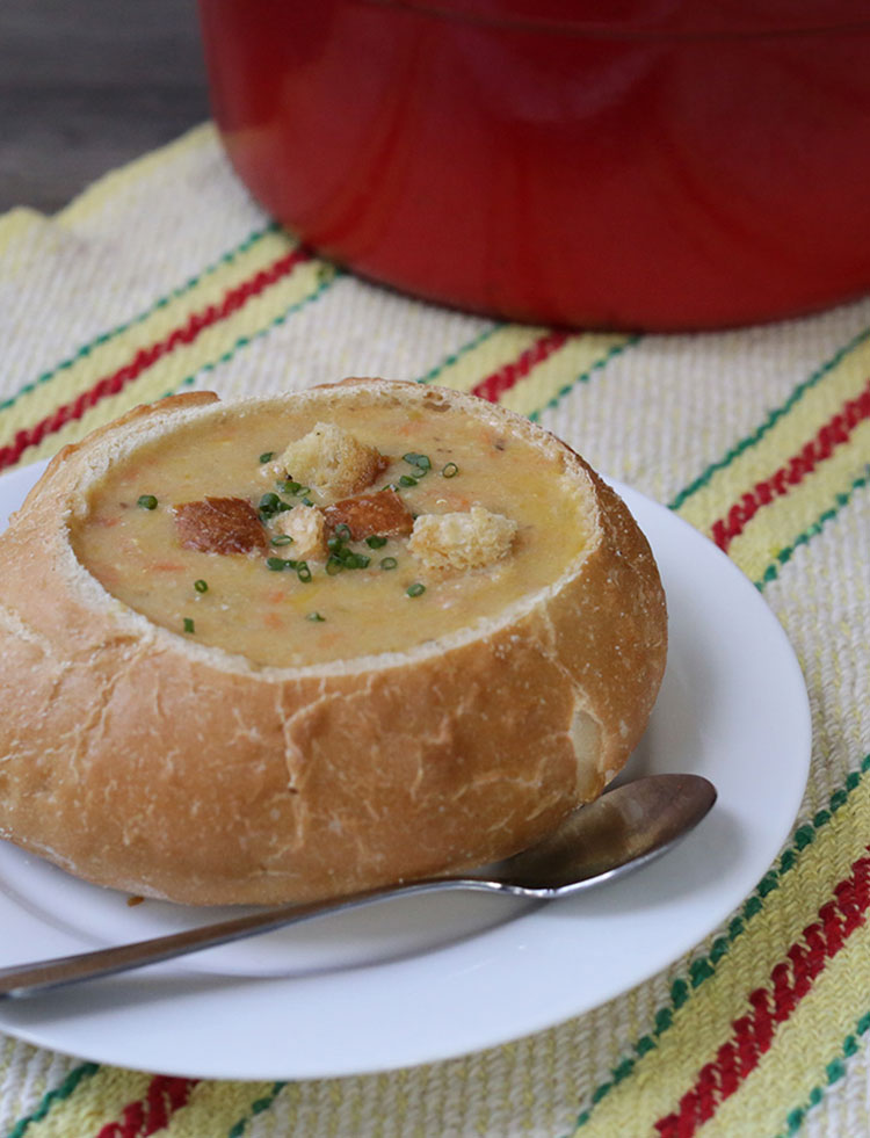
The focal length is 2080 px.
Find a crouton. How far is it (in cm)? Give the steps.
Location: (462, 538)
Edges: (408, 544), (515, 534)
Span in the image = √((515 - 408)² + (544 - 534)²) = 107 px
Physical span ≈ 2.2 cm
Depth = focal length × physical span / span in the image = 2080 × 2.2 / 107 = 42.8 cm
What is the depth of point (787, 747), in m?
0.428
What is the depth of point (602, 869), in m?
0.400
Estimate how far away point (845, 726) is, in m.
0.480
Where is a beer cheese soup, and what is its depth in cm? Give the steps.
Location: (327, 528)
Edges: (73, 538), (581, 517)
Span in the image = √((581 - 73)² + (538 - 517)²) = 508 px
Physical span ≈ 10.4 cm
Depth = focal length × physical span / span in the image = 2080 × 10.4 / 508 = 42.6 cm
